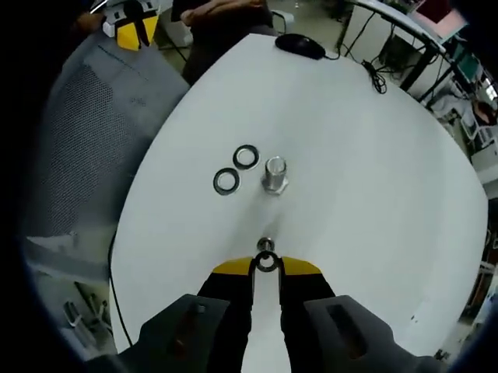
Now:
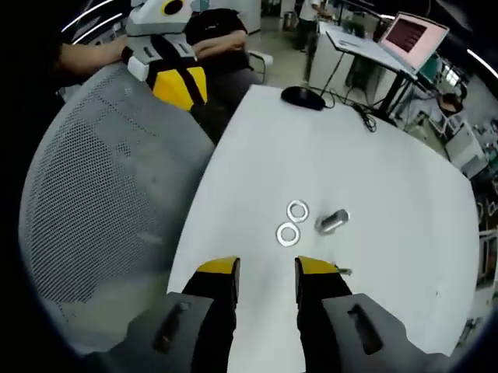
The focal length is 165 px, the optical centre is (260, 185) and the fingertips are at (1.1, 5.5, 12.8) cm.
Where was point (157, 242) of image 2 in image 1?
[114, 177]
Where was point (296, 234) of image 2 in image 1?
[236, 182]
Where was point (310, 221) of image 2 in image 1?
[256, 170]
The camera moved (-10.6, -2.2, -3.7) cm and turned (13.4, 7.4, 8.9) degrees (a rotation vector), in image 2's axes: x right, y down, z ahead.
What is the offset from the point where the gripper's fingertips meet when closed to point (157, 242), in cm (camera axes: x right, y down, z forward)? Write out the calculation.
In image 1: (114, 177)
Lens distortion: too large to triangulate
Depth by eye ≈ 21.6 cm
Right of the camera ≈ -16.5 cm
Down from the camera ≈ 9.0 cm
Offset = (right, down, depth) - fingertips = (-16.5, 9.0, 21.6) - (1.1, 5.5, 12.8) = (-17.6, 3.5, 8.8) cm
Would closing now pinch that exact spot? no
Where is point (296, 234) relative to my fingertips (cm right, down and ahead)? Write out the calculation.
In image 1: (236, 182)
Lens distortion: small
Corrected for the turn = (236, 182) rotated by (-13.4, -7.4, -8.9) degrees = (216, 227)
Shift in x = 216 - 296 = -80 px
Pixels from centre = 216 - 260 = -44 px
Depth = (focal length · move right - pixels from centre · move ahead) / shift = (165 · (-10.6) - (-44) · (-3.7)) / (-80) = (-1749 - 162.8) / (-80) = -1911.8 / (-80) = 23.9 cm
Right of the camera ≈ 5.4 cm
Down from the camera ≈ 7.3 cm
Offset = (right, down, depth) - fingertips = (5.4, 7.3, 23.9) - (1.1, 5.5, 12.8) = (4.3, 1.8, 11.1) cm
Would closing now pinch that exact spot? no
